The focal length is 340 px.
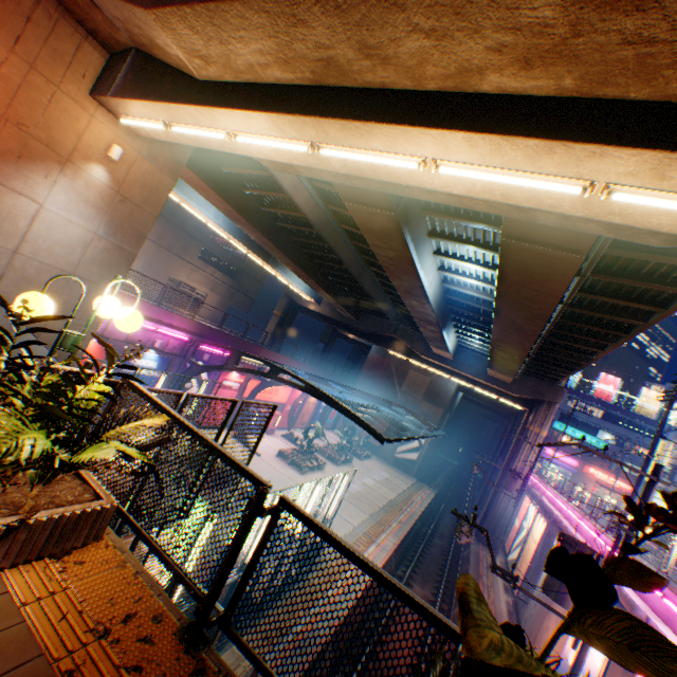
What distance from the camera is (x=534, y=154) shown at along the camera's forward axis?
15.2 feet

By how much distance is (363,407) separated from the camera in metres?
20.4

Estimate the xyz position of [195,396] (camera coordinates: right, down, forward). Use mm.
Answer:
(-2256, 907, 5328)

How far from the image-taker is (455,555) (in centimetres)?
2717

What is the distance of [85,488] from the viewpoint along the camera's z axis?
3.12m

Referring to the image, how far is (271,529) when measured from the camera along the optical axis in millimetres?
2850

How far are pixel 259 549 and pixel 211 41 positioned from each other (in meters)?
8.26

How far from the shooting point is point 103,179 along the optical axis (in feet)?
34.7

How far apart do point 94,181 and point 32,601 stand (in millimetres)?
11729

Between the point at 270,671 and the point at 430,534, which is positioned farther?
the point at 430,534

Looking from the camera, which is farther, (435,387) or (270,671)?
(435,387)

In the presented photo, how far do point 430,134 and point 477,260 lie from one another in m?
10.9

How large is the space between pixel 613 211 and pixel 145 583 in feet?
23.7

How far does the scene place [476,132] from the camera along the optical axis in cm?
472

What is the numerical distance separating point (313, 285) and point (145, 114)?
21178 mm

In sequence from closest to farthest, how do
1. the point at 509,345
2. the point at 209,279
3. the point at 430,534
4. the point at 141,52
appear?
the point at 141,52
the point at 509,345
the point at 430,534
the point at 209,279

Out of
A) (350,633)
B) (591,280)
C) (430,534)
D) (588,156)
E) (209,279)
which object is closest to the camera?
(588,156)

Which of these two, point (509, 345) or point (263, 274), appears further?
point (263, 274)

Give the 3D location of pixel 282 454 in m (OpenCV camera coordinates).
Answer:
(-4.41, 9.20, 26.88)

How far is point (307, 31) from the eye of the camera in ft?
16.9

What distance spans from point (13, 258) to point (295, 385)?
1123cm

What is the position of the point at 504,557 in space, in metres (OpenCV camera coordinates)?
(13.67, 18.13, 27.95)

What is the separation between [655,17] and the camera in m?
3.28
